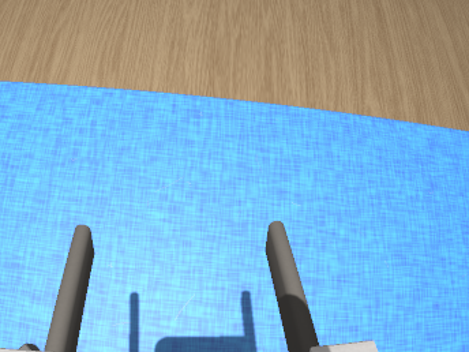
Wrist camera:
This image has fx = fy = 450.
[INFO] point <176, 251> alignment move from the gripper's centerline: 0.1 centimetres left, 11.8 centimetres down
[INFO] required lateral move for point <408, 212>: right
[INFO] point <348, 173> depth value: 33.4 centimetres
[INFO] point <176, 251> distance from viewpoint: 30.4 centimetres
